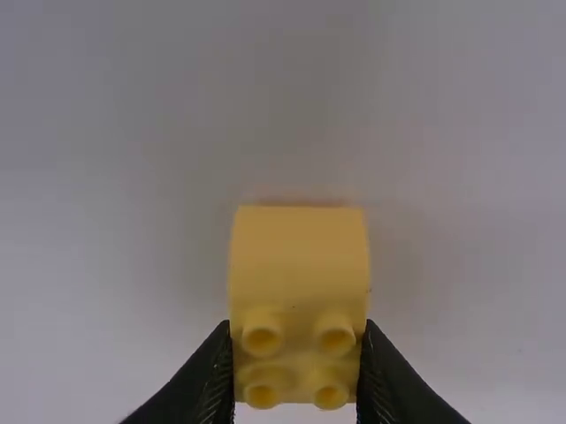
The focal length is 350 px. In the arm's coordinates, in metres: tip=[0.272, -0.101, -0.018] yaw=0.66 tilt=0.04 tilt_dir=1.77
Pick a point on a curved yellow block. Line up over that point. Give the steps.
Curved yellow block: at (299, 283)
Spot straight below the gripper: (292, 340)
Gap right in the picture: about 0.001 m
Gap up in the picture: about 0.023 m
Picture right, in the arm's axes = (cos(yaw), sin(yaw)) = (cos(0.66), sin(0.66)) = (0.790, 0.613)
Picture up, in the arm's axes = (-sin(yaw), cos(yaw)) = (-0.613, 0.790)
Move = gap right * picture right + gap up * picture up = 0.001 * (0.790, 0.613) + 0.023 * (-0.613, 0.790) = (-0.013, 0.019) m
Target = tip + move = (0.272, -0.101) + (-0.013, 0.019) = (0.259, -0.082) m
Length of the move = sqrt((-0.013)^2 + 0.019^2) = 0.023 m
Lined up before the move (within 0.02 m)? 0.023 >= 0.02, so no
